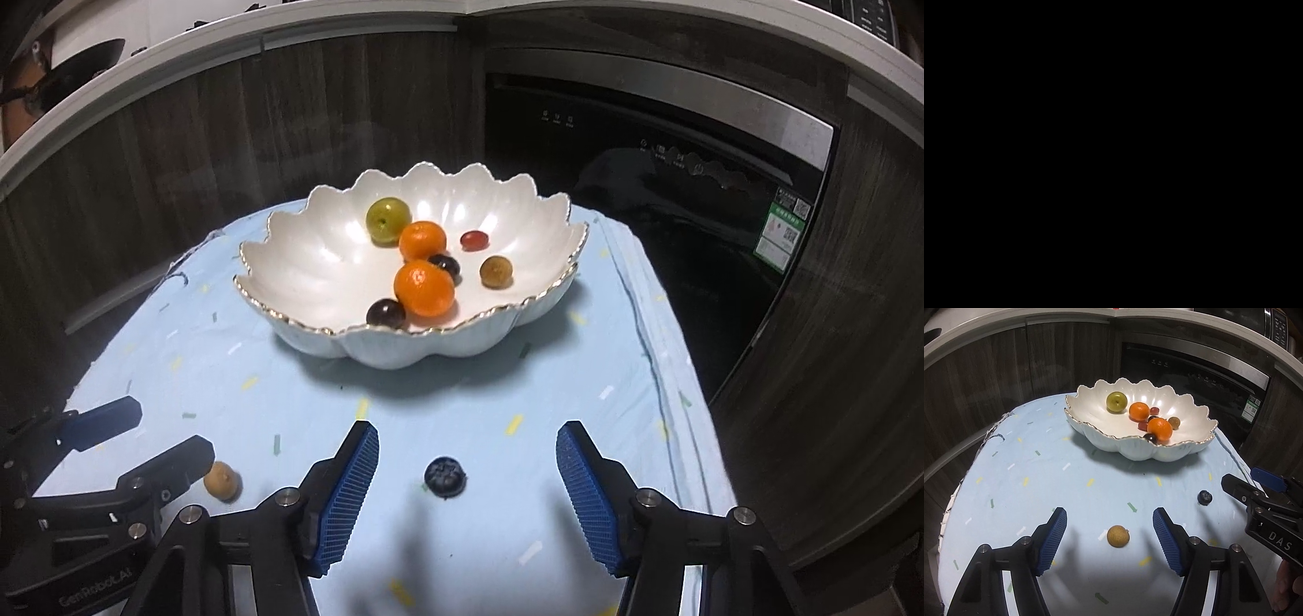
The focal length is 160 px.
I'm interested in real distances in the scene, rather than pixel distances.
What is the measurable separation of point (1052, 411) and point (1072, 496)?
26.5cm

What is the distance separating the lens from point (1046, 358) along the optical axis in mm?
423

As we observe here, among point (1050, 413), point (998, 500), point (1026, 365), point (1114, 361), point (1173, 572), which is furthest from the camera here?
point (1114, 361)

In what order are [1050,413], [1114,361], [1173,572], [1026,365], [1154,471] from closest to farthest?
[1173,572], [1154,471], [1050,413], [1026,365], [1114,361]

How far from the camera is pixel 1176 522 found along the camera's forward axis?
0.557ft

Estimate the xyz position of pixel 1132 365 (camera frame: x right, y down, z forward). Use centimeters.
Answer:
(8.2, -42.1, 58.1)

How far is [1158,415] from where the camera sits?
0.355m

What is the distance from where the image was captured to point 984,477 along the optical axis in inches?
7.60

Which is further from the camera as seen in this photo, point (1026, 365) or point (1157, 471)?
point (1026, 365)

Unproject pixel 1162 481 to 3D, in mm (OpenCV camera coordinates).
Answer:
(70, 28, 218)

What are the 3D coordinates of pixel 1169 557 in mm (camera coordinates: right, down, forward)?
(34, 56, 75)

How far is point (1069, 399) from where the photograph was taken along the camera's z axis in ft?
0.876

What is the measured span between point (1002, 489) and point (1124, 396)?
0.978ft

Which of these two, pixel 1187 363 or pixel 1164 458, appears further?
pixel 1187 363

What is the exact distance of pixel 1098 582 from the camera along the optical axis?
4.63 inches

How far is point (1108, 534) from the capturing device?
146mm

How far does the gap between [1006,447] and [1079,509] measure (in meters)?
0.199

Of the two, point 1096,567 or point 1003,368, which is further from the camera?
point 1003,368

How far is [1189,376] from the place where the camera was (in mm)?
441

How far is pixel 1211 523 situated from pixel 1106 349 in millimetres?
726

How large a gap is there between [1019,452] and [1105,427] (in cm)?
17.1

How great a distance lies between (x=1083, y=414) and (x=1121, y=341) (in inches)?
20.19

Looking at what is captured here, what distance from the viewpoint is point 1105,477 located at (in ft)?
0.714
